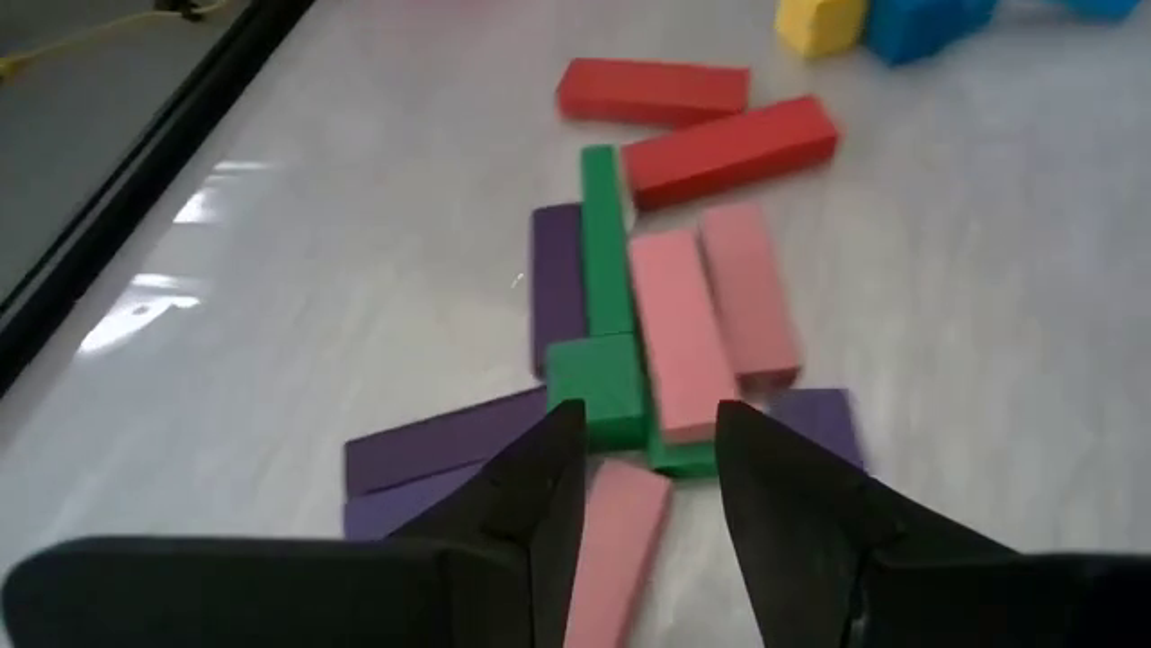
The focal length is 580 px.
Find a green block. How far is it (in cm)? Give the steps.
Location: (597, 389)
Opposite edges: (589, 338), (603, 451)
Size in the image = √((603 - 589)² + (451 - 338)²) = 114 px
True size ≈ 3.7 cm
Depth = focal length × true size / size in the image = 580 × 3.7 / 114 = 18.8 cm
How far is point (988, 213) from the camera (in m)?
0.230
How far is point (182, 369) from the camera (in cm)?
25.2
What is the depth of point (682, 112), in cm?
27.1
